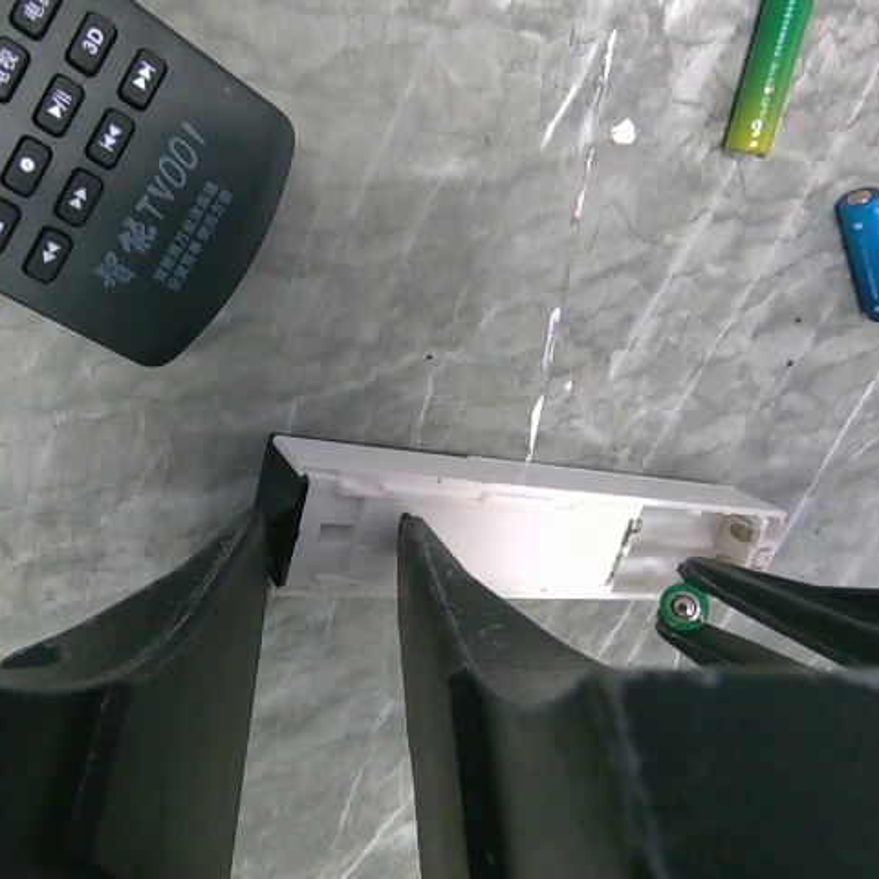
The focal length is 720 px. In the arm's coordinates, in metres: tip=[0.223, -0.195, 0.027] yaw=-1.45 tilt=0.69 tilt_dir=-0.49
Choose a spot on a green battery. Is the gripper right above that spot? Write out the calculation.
Green battery: at (781, 26)
Where the gripper would land: (333, 529)
Offset right in the image ≈ 0.115 m
Offset up in the image ≈ 0.104 m
Image right, in the arm's axes = (cos(yaw), sin(yaw)) = (cos(-1.45), sin(-1.45)) = (0.121, -0.993)
Image up, in the arm's axes = (-sin(yaw), cos(yaw)) = (0.993, 0.121)
Move = offset right × image right + offset up × image up = 0.115 × (0.121, -0.993) + 0.104 × (0.993, 0.121) = (0.117, -0.102) m
Target = tip + move = (0.223, -0.195) + (0.117, -0.102) = (0.340, -0.297) m
Length of the move = √(0.117² + (-0.102)²) = 0.155 m
Lined up (within 0.02 m)? 0.155 ≥ 0.02, so no
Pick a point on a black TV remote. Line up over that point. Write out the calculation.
Black TV remote: at (54, 147)
Where the gripper would land: (333, 529)
Offset right in the image ≈ -0.046 m
Offset up in the image ≈ 0.072 m
Image right, in the arm's axes = (cos(yaw), sin(yaw)) = (cos(-1.45), sin(-1.45)) = (0.121, -0.993)
Image up, in the arm's axes = (-sin(yaw), cos(yaw)) = (0.993, 0.121)
Move = offset right × image right + offset up × image up = -0.046 × (0.121, -0.993) + 0.072 × (0.993, 0.121) = (0.066, 0.054) m
Target = tip + move = (0.223, -0.195) + (0.066, 0.054) = (0.289, -0.141) m
Length of the move = √(0.066² + 0.054²) = 0.085 m
Lined up to begin with (within 0.02 m)? 0.085 ≥ 0.02, so no
